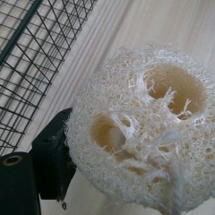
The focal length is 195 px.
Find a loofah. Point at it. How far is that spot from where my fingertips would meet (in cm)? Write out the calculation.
Where the fingertips would meet: at (142, 120), depth ≈ 11.4 cm
Loofah: at (150, 134), depth ≈ 6.6 cm
Forward = object depth - fingertip depth = 6.6 - 11.4 = -4.8 cm
Right of the fingertips ≈ -0.1 cm
Down from the fingertips ≈ 0.2 cm
Total distance = √(forward² + right² + down²) = √((-4.8)² + (-0.1)² + 0.2²) = 4.8 cm
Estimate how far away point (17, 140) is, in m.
0.178
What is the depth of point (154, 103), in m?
0.070
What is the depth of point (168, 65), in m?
0.076
